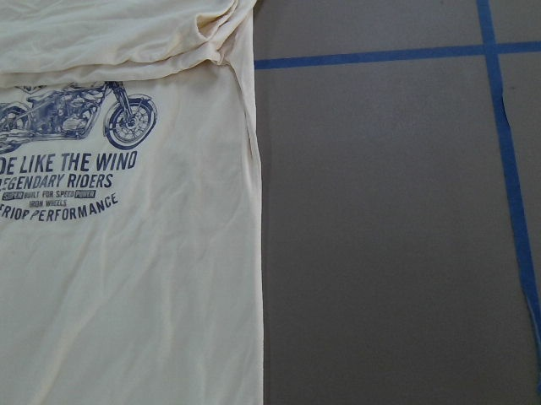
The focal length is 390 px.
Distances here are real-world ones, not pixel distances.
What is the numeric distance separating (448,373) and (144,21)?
391 mm

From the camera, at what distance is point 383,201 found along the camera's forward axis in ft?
0.97

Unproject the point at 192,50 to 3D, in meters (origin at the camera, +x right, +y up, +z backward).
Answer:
(-0.069, 0.132, -0.340)

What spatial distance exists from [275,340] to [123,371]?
11.3cm

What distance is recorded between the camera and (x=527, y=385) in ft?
0.81

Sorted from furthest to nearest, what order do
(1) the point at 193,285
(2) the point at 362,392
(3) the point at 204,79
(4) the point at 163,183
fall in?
(3) the point at 204,79 > (4) the point at 163,183 > (1) the point at 193,285 > (2) the point at 362,392

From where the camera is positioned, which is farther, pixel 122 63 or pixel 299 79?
pixel 122 63

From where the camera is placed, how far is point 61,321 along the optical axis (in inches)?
11.66

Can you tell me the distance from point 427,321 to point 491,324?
0.04 metres

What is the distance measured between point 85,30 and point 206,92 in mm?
145

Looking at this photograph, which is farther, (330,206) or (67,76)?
(67,76)

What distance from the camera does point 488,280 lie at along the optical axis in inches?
10.56

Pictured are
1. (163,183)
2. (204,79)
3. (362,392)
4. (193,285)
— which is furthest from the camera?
(204,79)

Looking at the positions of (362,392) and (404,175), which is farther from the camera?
(404,175)

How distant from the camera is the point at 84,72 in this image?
0.36 metres

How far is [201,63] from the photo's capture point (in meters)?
0.36

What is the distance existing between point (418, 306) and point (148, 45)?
320mm

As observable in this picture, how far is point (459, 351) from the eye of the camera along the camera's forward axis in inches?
10.13

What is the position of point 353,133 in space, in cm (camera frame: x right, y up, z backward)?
(6.6, 5.5, -31.6)

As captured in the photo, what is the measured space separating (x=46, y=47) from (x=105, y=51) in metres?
0.06

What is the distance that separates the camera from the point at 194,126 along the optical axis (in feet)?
1.11

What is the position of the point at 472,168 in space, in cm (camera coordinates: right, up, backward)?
(15.1, 2.5, -29.4)

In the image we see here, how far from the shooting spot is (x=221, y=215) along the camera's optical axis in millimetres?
311
